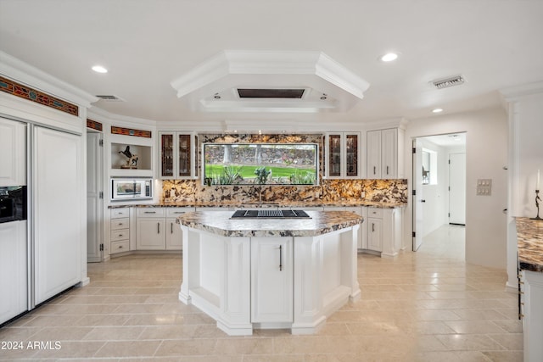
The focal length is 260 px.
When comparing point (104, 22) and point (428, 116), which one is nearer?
point (104, 22)

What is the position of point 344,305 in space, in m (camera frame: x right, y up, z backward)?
(0.79, -1.33, -2.78)

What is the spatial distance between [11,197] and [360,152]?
506 cm

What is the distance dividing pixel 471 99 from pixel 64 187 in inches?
212

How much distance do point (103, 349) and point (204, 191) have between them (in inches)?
139

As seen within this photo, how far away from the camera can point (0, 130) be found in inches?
93.7

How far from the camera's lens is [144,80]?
2.94 m

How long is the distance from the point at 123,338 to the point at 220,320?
82cm

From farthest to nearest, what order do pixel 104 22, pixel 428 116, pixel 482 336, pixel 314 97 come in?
pixel 428 116
pixel 314 97
pixel 482 336
pixel 104 22

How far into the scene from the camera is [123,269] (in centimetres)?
398

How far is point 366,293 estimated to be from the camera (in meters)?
3.06

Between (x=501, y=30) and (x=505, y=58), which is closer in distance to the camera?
(x=501, y=30)

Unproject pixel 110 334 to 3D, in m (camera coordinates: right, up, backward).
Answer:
(-1.42, -1.35, -2.29)

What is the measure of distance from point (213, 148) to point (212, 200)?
1.07 metres

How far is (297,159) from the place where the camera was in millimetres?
5449

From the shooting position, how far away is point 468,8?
1.74 metres

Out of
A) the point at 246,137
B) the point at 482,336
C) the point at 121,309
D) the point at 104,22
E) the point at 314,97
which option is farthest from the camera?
the point at 246,137

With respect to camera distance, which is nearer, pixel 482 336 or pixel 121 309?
pixel 482 336

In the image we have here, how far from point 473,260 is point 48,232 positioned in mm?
5867

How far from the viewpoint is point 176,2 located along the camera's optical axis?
1689mm

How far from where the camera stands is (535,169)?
3115 mm

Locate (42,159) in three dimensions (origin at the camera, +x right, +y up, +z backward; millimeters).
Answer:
(-2444, 227, -2777)

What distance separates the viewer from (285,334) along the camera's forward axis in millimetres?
2268
